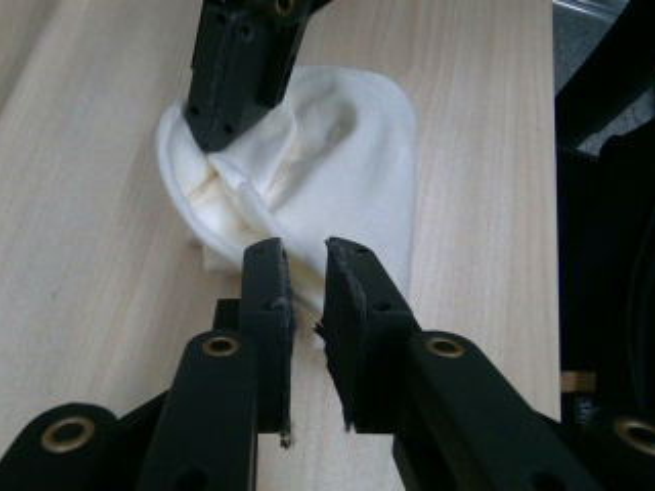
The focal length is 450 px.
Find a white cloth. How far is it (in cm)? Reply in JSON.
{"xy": [310, 181], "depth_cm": 11.5}
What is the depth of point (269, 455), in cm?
13.3
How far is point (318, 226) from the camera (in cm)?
11.2
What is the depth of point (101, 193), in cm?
14.9
